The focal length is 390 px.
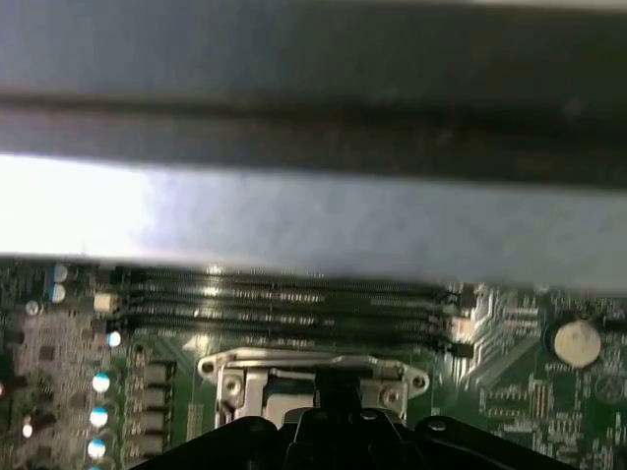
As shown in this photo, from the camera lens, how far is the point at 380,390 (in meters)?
0.167

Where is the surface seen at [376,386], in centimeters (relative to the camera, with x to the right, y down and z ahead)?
(2.7, 6.5, 16.6)

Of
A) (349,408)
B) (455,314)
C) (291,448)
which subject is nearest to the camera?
(291,448)

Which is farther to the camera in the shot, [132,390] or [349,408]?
[132,390]

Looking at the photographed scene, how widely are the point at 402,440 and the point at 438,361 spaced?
0.077 meters

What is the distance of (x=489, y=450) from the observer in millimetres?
95

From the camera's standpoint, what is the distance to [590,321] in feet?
0.556

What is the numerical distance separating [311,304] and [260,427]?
73 mm

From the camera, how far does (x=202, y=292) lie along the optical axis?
174 millimetres

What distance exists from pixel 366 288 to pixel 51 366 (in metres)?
0.147

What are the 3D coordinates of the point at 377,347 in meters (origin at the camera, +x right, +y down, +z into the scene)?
(0.028, 0.050, 0.172)

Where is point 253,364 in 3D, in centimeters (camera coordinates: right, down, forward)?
(-2.6, 5.7, 17.1)

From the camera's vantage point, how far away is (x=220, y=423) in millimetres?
168

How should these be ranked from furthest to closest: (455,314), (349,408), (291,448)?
1. (455,314)
2. (349,408)
3. (291,448)

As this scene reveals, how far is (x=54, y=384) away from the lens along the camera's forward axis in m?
0.175

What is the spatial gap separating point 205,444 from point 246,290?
8.5 centimetres

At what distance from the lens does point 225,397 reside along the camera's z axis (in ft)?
0.555

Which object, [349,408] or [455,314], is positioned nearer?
[349,408]

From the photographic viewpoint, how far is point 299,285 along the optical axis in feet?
0.568

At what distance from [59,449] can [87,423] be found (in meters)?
0.017

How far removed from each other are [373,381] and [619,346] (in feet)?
0.365

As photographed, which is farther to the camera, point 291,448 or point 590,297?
point 590,297

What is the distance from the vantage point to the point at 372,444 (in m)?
0.099
